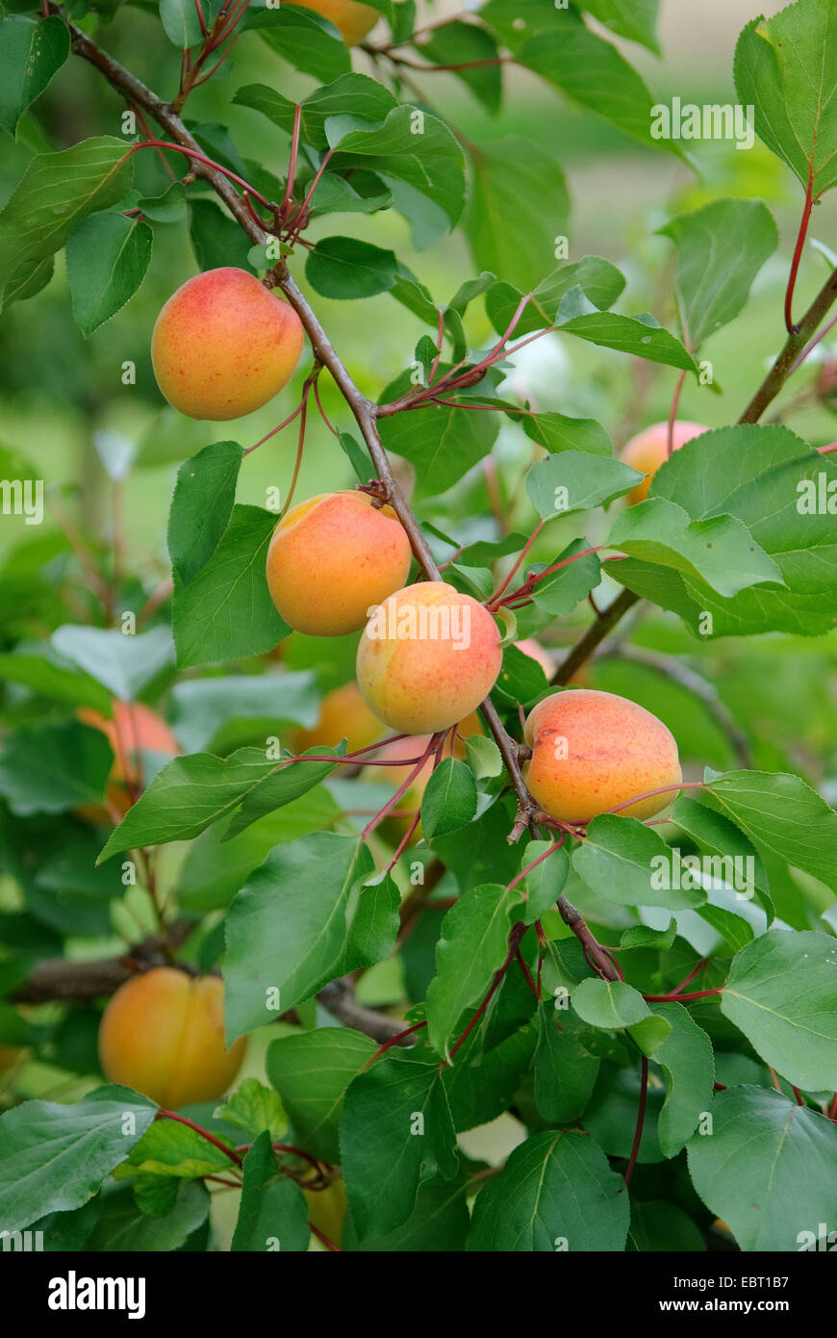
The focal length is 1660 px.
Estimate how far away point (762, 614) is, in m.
0.52
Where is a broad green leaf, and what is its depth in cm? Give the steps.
Position in the image: (206, 796)
Edge pixels: (99, 858), (329, 764)
Size in the image = √((329 − 99)² + (858 − 764)²) = 248 px
True size ≈ 7.4 cm
Distance from the camera = focal length × true size ÷ size in the image = 1660 × 7.4 ÷ 248 = 49.5 cm
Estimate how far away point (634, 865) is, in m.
0.47
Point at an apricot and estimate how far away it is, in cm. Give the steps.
Position in the image: (597, 757)
Edge pixels: (525, 740), (681, 774)
Size in the image = √((681 − 525)² + (774 − 740)²) = 160 px
True size ≈ 4.8 cm
Distance from the camera = focal length × true size ÷ size in the image = 1660 × 4.8 ÷ 160 = 49.8 cm
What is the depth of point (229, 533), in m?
0.55
